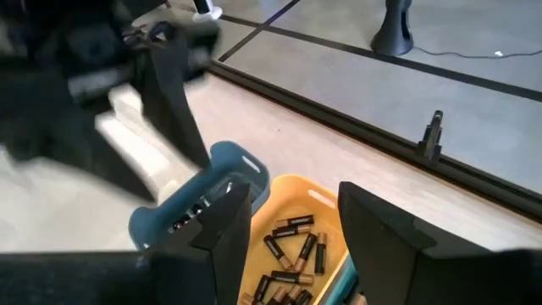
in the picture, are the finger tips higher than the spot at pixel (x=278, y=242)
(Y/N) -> Y.
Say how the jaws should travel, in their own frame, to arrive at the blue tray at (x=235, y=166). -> Move the gripper 2.2in left, 3.6in down and 9.4in forward.
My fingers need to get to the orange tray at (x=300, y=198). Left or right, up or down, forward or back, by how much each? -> 0.9in right, 4.2in down and 7.2in forward, gripper frame.
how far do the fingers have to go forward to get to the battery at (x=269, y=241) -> 6.2in or so.
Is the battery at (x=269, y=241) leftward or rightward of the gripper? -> Pretty sure it's left.
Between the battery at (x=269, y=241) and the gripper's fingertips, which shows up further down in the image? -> In the image, the battery at (x=269, y=241) appears further down.
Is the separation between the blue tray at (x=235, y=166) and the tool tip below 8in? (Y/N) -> N
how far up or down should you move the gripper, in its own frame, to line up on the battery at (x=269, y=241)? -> Should be 5.9in down.
